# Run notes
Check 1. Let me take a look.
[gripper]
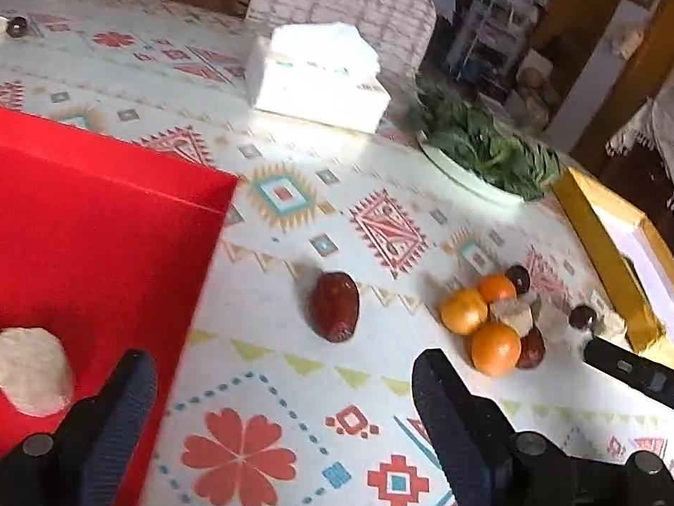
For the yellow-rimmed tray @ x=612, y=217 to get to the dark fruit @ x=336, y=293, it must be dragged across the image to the left.
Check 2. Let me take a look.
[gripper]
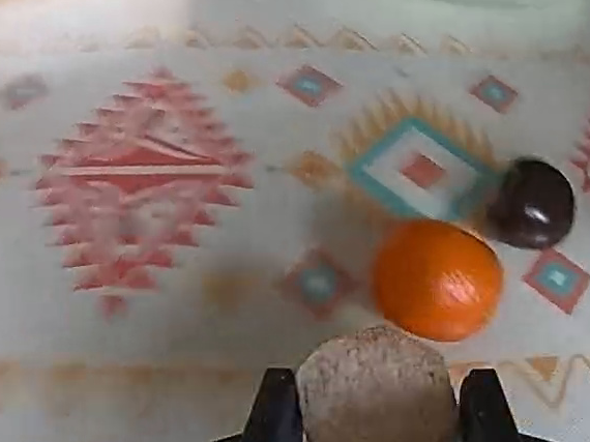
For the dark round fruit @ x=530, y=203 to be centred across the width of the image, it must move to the left.
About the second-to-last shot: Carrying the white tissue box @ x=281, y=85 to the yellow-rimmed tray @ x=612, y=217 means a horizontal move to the right in the frame.
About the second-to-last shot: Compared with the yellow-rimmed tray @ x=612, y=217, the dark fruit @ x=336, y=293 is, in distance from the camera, closer.
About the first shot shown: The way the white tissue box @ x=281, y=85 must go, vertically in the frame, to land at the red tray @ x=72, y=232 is down.
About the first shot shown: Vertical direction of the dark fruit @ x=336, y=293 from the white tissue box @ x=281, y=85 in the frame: down
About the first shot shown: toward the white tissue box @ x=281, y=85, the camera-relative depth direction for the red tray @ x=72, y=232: farther
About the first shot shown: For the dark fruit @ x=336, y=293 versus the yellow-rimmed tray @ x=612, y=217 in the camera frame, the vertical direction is down.
